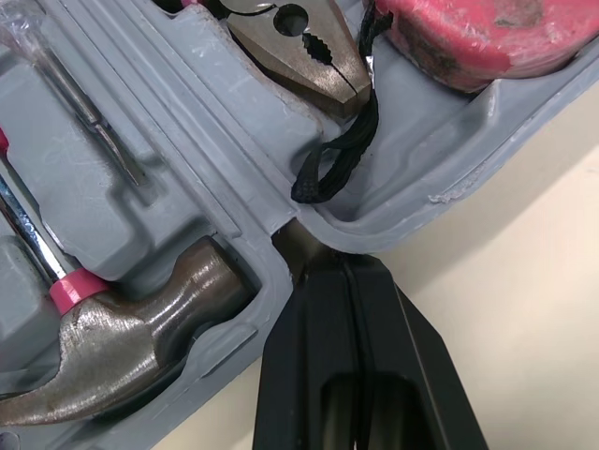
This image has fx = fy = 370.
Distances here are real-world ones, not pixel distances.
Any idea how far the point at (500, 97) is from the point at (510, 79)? 0.005 metres
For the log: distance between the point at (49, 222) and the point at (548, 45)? 0.126 metres
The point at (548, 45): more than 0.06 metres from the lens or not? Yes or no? yes
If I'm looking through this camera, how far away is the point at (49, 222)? 0.092 metres
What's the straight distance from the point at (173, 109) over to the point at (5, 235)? 0.054 metres
